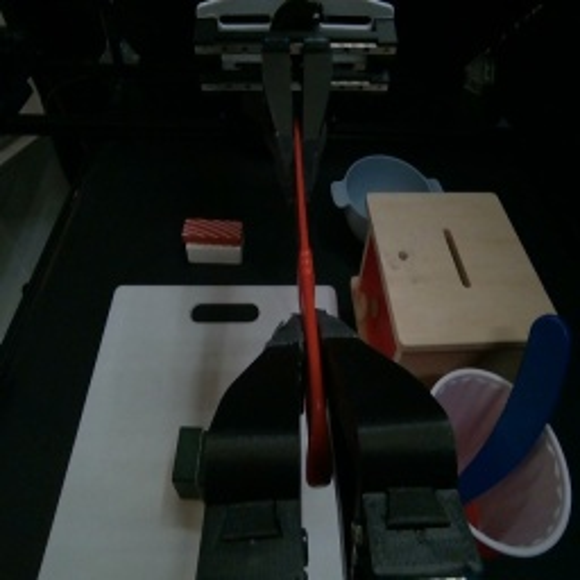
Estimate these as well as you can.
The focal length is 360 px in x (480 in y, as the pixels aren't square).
Is the point at (291, 293) at a shallower depth than the point at (327, 218)? yes
Does the point at (275, 519) lie farther from the camera than the point at (451, 220)? no
So how far away from us is the point at (284, 223) in this picture? In millimeters, please. Just the number. 486
The point at (402, 388) is less than 64 mm from camera, true? no
Depth to the point at (447, 304), please. In millimeters, please. Just the number. 281
Please compute the straight-line distance between the point at (402, 388) and the point at (284, 223). In millimeters, please. Just the number. 413
